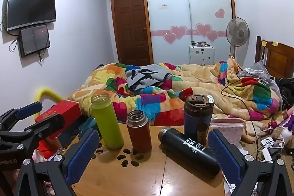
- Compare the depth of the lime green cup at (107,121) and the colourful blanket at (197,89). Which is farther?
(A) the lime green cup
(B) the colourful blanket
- B
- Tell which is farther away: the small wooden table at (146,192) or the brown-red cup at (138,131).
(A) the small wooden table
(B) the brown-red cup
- B
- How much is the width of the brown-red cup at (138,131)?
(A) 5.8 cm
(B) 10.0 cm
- A
